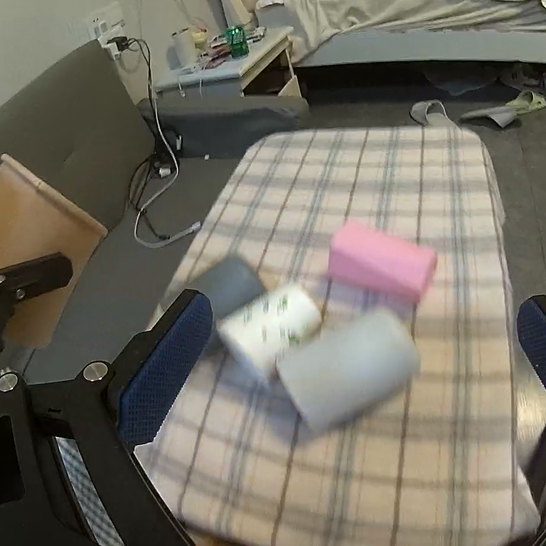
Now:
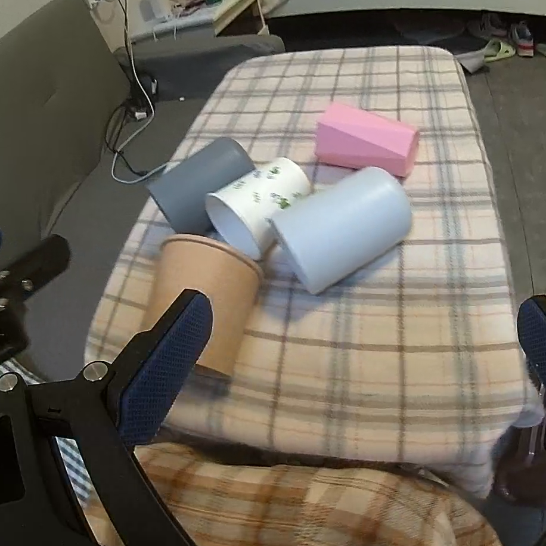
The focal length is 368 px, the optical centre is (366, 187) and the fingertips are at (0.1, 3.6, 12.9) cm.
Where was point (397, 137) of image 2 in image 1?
[412, 268]
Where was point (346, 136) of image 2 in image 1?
[359, 264]
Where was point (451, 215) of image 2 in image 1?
[463, 348]
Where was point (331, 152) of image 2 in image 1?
[344, 275]
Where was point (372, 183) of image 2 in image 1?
[380, 333]
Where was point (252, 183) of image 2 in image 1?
[260, 318]
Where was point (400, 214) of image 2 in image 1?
[407, 364]
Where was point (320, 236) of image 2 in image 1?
[324, 387]
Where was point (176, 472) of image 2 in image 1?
out of view
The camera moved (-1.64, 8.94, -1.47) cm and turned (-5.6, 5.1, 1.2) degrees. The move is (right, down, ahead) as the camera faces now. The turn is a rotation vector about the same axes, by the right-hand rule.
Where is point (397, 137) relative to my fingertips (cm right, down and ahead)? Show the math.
In image 1: (412, 268)
Lens distortion: small
Corrected for the turn = (412, 268) rotated by (5.6, -5.1, -1.2) degrees = (380, 230)
Shift in y = 230 - 137 = 93 px
Pixels from centre = 230 - 187 = 43 px
Depth = (focal length * move down - pixels from centre * move ahead) / shift = (368 * 8.94 - 43 * (-1.47)) / 93 = (3289.92 - (-63.21)) / 93 = 3353.13 / 93 = 36.1 cm
Right of the camera = (x - centre x) * depth / focal length = (397 - 366) * 36.1 / 368 = 3.0 cm
Down from the camera = (y - centre y) * depth / focal length = (137 - 187) * 36.1 / 368 = -4.9 cm
Offset = (right, down, depth) - fingertips = (3.0, -4.9, 36.1) - (0.1, 3.6, 12.9) = (2.9, -8.5, 23.2) cm
Would closing now pinch that exact spot? no
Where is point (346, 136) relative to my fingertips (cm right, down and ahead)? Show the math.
In image 1: (359, 264)
Lens distortion: small
Corrected for the turn = (359, 264) rotated by (5.6, -5.1, -1.2) degrees = (328, 228)
Shift in y = 228 - 136 = 92 px
Pixels from centre = 228 - 187 = 41 px
Depth = (focal length * move down - pixels from centre * move ahead) / shift = (368 * 8.94 - 41 * (-1.47)) / 92 = (3289.92 - (-60.27)) / 92 = 3350.19 / 92 = 36.4 cm
Right of the camera = (x - centre x) * depth / focal length = (346 - 366) * 36.4 / 368 = -2.0 cm
Down from the camera = (y - centre y) * depth / focal length = (136 - 187) * 36.4 / 368 = -5.0 cm
Offset = (right, down, depth) - fingertips = (-2.0, -5.0, 36.4) - (0.1, 3.6, 12.9) = (-2.1, -8.6, 23.5) cm
Would closing now pinch that exact spot? no
